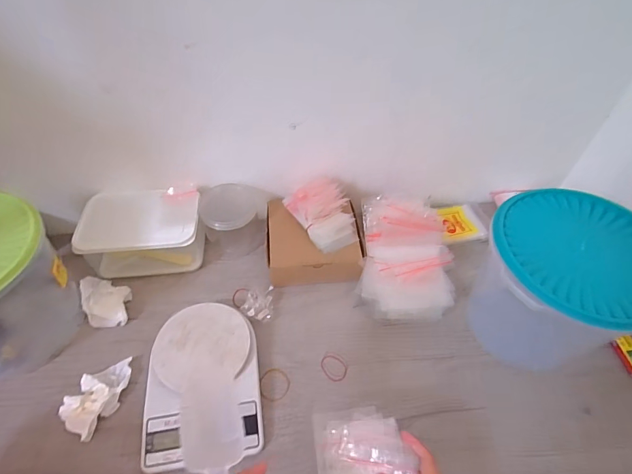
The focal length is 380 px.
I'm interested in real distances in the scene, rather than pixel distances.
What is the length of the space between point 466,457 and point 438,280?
0.784ft

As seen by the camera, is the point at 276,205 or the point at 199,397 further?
the point at 276,205

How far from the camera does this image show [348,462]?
0.419 meters

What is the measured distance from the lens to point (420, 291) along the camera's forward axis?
1.863 ft

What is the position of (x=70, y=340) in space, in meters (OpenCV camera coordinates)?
(-0.379, 0.161, 0.583)

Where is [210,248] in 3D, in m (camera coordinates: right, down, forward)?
(-0.193, 0.022, 0.691)

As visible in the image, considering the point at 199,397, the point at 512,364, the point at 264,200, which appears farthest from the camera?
the point at 264,200

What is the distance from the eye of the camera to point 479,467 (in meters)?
0.484

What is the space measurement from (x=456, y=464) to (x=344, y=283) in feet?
0.970

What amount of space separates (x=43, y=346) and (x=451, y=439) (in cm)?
60.9

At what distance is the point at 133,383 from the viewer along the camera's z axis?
21.05 inches

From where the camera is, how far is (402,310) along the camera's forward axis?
1.873ft

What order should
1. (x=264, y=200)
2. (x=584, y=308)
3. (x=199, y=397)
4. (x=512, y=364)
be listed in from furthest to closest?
(x=264, y=200)
(x=512, y=364)
(x=199, y=397)
(x=584, y=308)

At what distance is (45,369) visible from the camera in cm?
55.6

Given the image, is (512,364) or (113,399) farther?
(512,364)

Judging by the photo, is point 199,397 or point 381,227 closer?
point 199,397

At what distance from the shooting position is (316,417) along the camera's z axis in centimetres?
45.4

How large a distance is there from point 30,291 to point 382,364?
1.877ft

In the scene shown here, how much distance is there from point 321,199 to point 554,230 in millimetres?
335

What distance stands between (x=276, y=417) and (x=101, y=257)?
0.415m

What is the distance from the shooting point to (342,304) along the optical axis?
0.625 meters

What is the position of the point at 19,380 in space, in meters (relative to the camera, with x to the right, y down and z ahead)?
(-0.427, 0.207, 0.544)

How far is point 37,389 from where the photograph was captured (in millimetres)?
536
